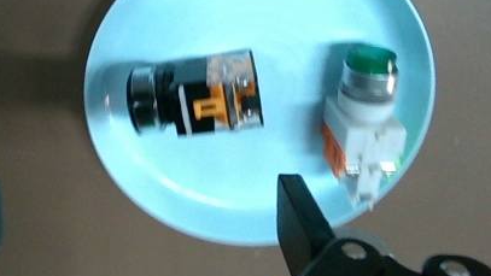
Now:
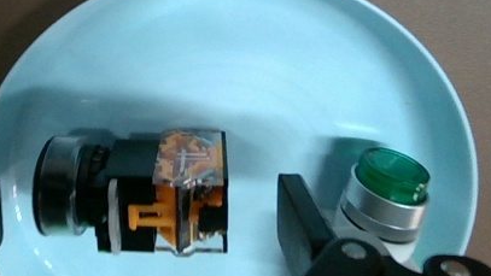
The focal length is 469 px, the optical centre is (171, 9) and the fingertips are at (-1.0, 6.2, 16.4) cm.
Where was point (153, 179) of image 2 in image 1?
[207, 83]
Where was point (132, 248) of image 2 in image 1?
[199, 130]
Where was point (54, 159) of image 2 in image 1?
[138, 83]
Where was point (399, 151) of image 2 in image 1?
[375, 43]
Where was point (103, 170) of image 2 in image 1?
[172, 82]
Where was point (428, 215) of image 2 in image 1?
[399, 82]
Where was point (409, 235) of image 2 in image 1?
[387, 97]
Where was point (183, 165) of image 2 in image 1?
[226, 72]
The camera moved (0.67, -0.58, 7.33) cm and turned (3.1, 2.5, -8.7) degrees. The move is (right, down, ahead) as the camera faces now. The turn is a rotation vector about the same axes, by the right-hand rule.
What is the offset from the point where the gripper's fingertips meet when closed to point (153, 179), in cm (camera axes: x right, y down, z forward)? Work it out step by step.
Match in image 1: (207, 83)
Lens distortion: small
With the camera's turn undone = (207, 83) rotated by (-3.1, -2.5, 8.7) degrees = (173, 112)
Parallax in y = 112 − 179 = -67 px
Pixels from centre = 112 − 9 = 103 px
Depth = (focal length × move down − pixels from centre × move ahead) / parallax = (469 × (-0.58) − 103 × 7.33) / (-67) = (-272.02 − 754.99) / (-67) = -1027.01 / (-67) = 15.3 cm
Right of the camera = (x − centre x) × depth / focal length = (153 − 171) × 15.3 / 469 = -0.6 cm
Down from the camera = (y − centre y) × depth / focal length = (179 − 9) × 15.3 / 469 = 5.5 cm
From the fingertips = (right, down, depth) − fingertips = (-0.6, 5.5, 15.3) − (-1.0, 6.2, 16.4) = (0.4, -0.7, -1.1) cm
If I closed now, would that point be between the fingertips? yes
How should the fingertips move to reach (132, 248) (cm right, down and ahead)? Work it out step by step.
Match in image 1: (199, 130)
Lens distortion: small
With the camera's turn undone = (199, 130) rotated by (-3.1, -2.5, 8.7) degrees = (158, 159)
Parallax in y = 159 − 248 = -89 px
Pixels from centre = 159 − 9 = 150 px
Depth = (focal length × move down − pixels from centre × move ahead) / parallax = (469 × (-0.58) − 150 × 7.33) / (-89) = (-272.02 − 1099.5) / (-89) = -1371.52 / (-89) = 15.4 cm
Right of the camera = (x − centre x) × depth / focal length = (132 − 171) × 15.4 / 469 = -1.3 cm
Down from the camera = (y − centre y) × depth / focal length = (248 − 9) × 15.4 / 469 = 7.8 cm
From the fingertips = (right, down, depth) − fingertips = (-1.3, 7.8, 15.4) − (-1.0, 6.2, 16.4) = (-0.3, 1.6, -1.0) cm
If I closed now, would that point be between the fingertips? maybe
